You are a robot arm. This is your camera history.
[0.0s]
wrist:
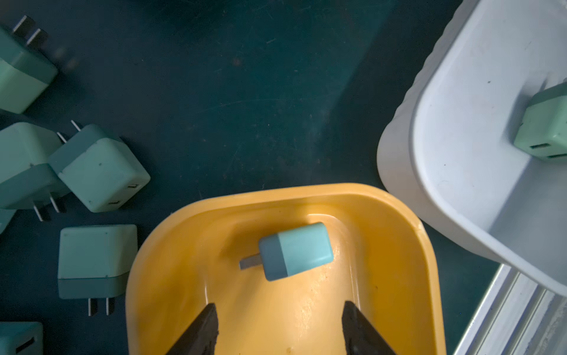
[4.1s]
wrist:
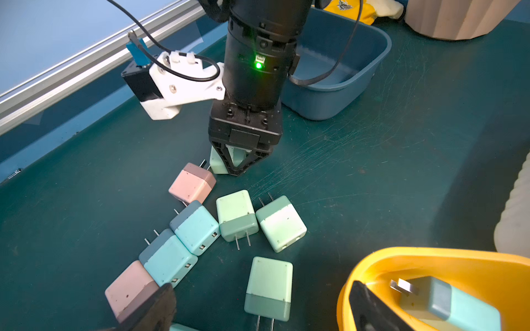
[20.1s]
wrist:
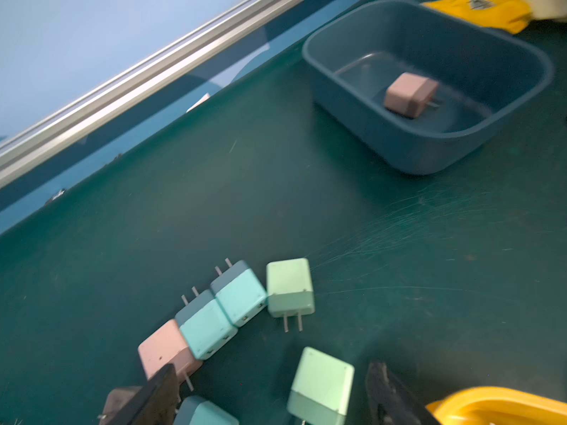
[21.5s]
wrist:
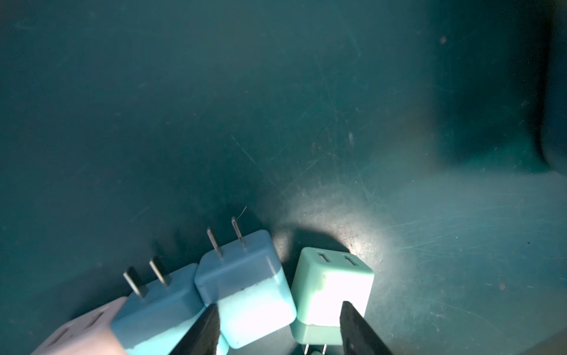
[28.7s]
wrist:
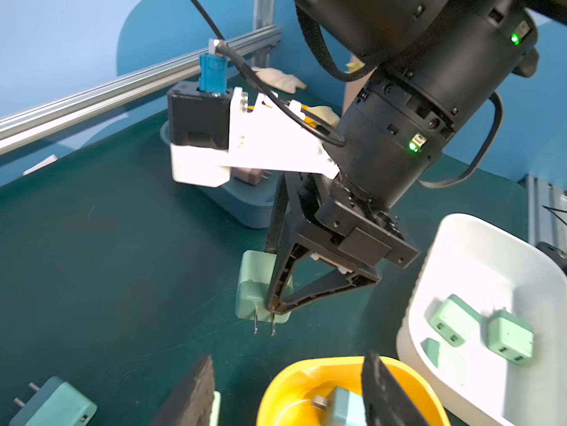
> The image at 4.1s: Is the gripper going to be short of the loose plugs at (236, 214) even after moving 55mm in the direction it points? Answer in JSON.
{"result": true}
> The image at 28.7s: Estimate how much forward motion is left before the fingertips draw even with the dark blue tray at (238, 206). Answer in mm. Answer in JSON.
{"result_mm": 277}
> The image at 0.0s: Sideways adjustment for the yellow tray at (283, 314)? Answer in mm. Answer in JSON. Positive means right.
{"right_mm": 3}
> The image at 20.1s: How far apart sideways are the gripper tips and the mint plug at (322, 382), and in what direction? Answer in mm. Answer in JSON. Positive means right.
{"right_mm": 37}
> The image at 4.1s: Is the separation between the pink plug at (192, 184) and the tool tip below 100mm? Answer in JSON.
{"result": false}
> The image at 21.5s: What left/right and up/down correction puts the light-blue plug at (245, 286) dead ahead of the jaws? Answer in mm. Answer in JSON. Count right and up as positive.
{"right_mm": -17, "up_mm": 7}
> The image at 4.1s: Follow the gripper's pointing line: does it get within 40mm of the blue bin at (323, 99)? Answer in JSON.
{"result": false}
